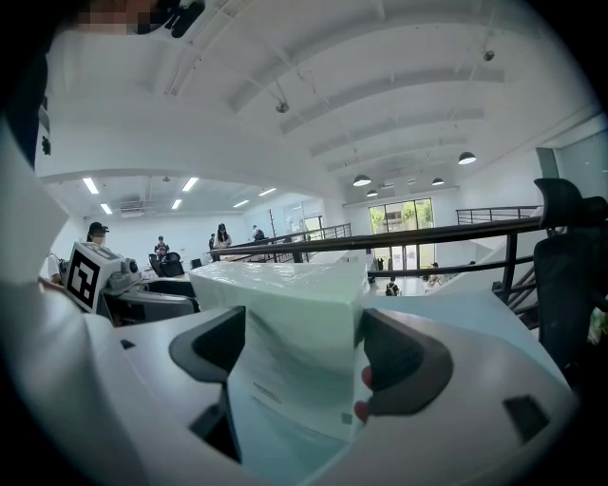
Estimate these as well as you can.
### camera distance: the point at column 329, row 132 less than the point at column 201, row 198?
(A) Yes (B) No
(A) Yes

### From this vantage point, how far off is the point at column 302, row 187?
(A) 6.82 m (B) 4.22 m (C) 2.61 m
(B) 4.22 m

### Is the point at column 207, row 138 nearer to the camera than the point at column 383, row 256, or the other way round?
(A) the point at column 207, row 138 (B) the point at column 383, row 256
(A) the point at column 207, row 138

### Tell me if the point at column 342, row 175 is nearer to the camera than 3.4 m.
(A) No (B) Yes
(A) No

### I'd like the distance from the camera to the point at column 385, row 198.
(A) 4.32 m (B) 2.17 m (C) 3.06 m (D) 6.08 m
(D) 6.08 m

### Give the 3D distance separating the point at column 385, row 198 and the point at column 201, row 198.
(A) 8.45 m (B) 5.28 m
(A) 8.45 m

